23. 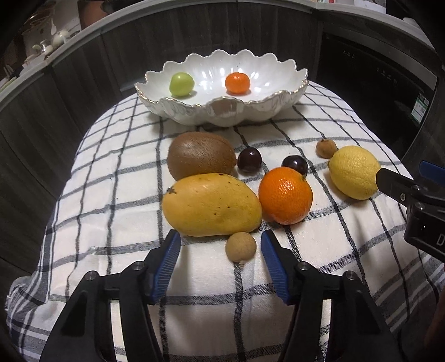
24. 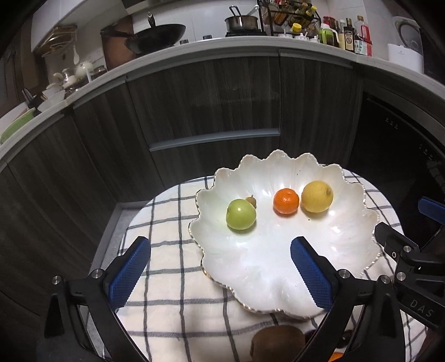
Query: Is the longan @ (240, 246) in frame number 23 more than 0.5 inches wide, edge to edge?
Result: Yes
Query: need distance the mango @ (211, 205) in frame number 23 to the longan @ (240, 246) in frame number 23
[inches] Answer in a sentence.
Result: My estimate is 1.4 inches.
